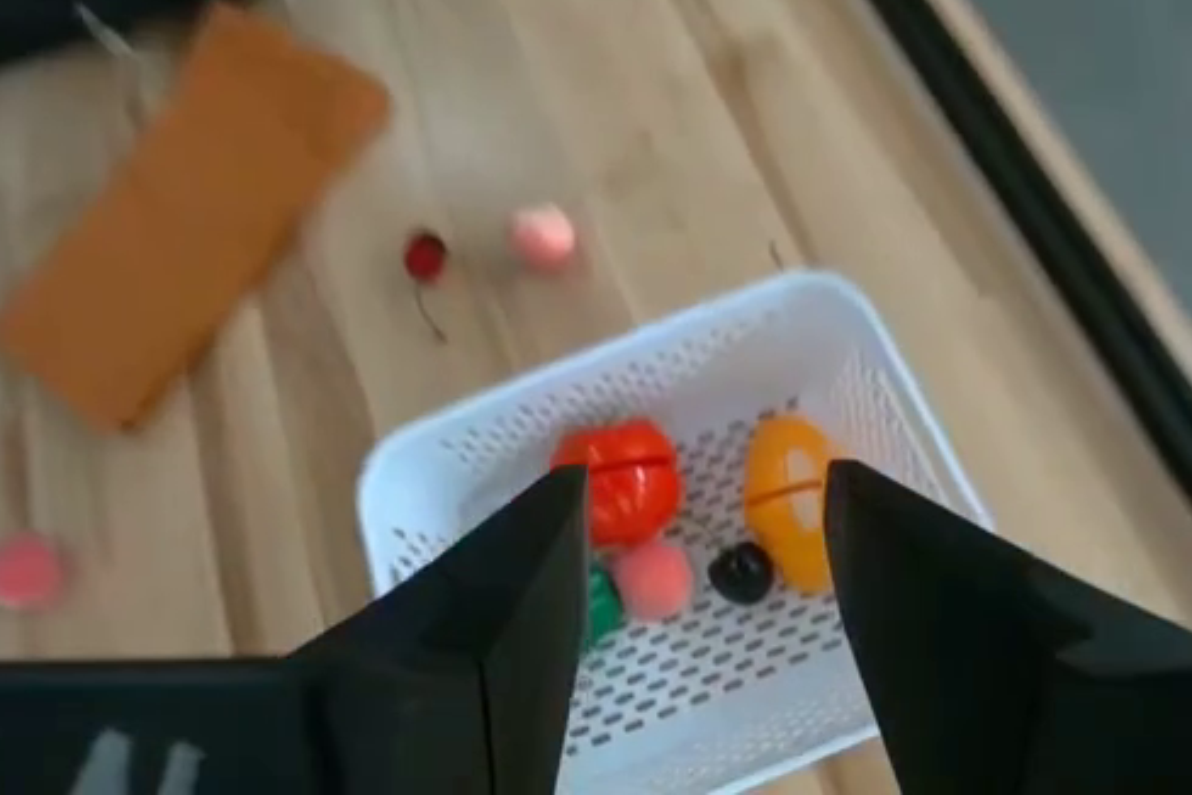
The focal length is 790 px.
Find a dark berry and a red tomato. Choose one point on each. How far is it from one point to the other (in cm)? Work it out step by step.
Dark berry: at (743, 570), depth: about 31.8 cm
Red tomato: at (621, 477), depth: about 30.4 cm
Offset in the image plane: about 6.2 cm
Depth offset = 31.8 - 30.4 = 1.4 cm
Distance = sqrt(offset in the image plane^2 + depth offset^2) = sqrt(6.2^2 + 1.4^2) = 6.4 cm
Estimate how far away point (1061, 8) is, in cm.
141.8
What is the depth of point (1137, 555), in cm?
32.1
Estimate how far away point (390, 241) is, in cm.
41.5
